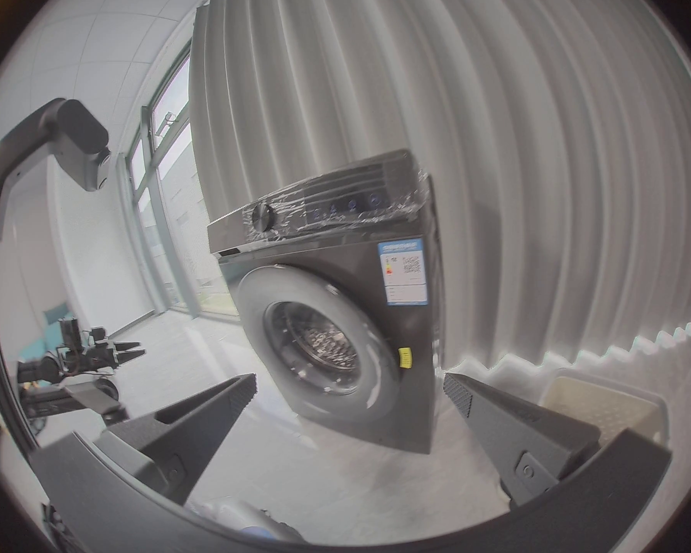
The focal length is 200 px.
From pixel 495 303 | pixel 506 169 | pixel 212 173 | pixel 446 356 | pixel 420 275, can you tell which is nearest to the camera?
pixel 420 275

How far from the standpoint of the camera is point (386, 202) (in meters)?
0.269

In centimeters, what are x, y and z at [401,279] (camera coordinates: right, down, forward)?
(8.9, 0.5, 31.1)

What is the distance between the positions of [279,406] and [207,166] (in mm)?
1401

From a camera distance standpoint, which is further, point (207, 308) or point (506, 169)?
point (207, 308)

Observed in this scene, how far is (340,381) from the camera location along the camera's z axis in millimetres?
525

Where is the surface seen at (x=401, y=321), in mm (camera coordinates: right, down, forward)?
(97, 79, 341)

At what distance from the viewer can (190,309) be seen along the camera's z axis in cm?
221.6

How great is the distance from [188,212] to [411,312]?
2.265 m

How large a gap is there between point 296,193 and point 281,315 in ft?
1.109

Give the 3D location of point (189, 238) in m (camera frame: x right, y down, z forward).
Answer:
(-1.680, -0.401, 1.814)

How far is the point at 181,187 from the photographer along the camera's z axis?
1576 mm

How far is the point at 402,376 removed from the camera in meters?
0.389

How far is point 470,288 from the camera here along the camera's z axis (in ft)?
2.334

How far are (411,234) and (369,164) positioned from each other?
0.398 feet

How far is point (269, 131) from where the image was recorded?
740 mm

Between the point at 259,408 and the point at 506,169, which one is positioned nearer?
the point at 506,169

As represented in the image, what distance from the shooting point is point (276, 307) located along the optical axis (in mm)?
497

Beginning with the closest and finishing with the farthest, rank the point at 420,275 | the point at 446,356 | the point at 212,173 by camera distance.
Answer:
the point at 420,275 < the point at 446,356 < the point at 212,173

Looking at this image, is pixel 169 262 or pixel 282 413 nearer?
pixel 282 413

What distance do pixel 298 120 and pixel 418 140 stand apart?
0.521m

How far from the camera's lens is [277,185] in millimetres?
851

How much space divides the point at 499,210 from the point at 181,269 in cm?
299.4
